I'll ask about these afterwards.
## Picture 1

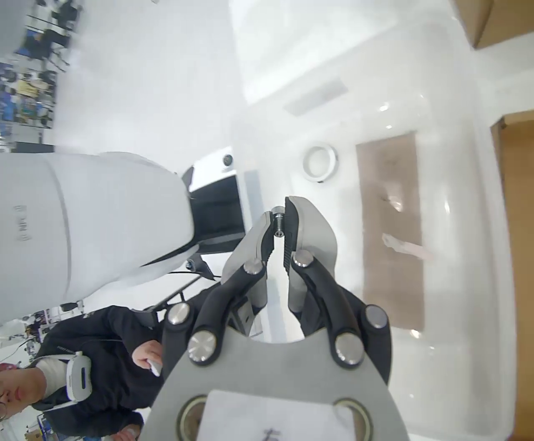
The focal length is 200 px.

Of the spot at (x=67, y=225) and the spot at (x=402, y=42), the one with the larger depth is the spot at (x=67, y=225).
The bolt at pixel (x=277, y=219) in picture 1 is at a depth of 12.1 centimeters.
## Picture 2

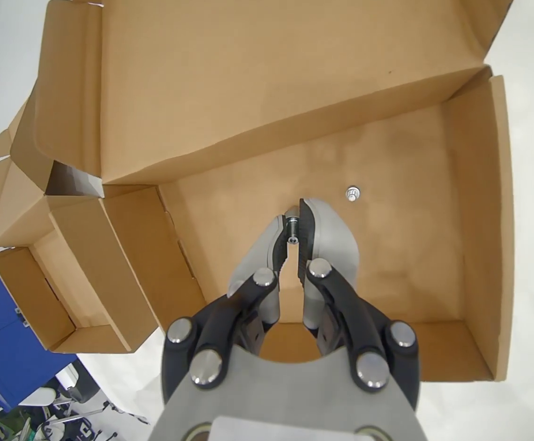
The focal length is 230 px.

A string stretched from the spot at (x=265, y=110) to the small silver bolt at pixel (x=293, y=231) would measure 8.3 centimeters.
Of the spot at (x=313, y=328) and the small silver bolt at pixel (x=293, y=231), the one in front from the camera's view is the spot at (x=313, y=328).
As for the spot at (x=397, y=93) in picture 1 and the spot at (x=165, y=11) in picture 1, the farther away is the spot at (x=165, y=11) in picture 1.
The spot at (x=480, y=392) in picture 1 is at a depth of 17.8 centimeters.
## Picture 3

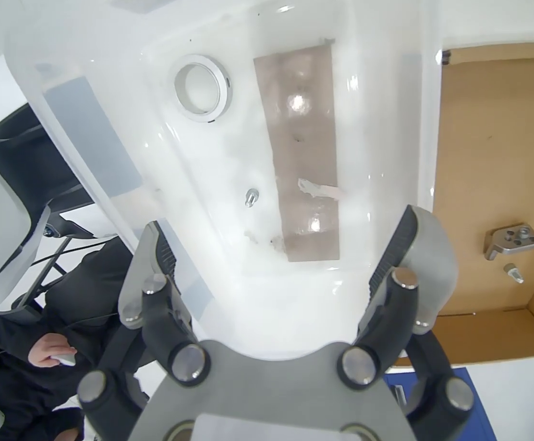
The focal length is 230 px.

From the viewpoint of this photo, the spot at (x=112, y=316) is 84.5 centimeters away.
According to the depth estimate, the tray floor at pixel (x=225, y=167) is 22.3 centimeters from the camera.
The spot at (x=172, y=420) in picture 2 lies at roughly 5.2 centimeters from the camera.
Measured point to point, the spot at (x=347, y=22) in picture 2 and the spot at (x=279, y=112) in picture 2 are 6.5 centimeters apart.
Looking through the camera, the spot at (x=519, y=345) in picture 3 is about 24.9 centimeters away.
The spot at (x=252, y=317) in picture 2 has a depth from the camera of 8.2 centimeters.
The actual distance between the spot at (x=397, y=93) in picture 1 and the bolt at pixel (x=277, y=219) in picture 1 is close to 20.0 centimeters.
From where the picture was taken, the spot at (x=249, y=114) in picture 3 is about 19.2 centimeters away.
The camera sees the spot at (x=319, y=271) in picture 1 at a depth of 8.3 centimeters.
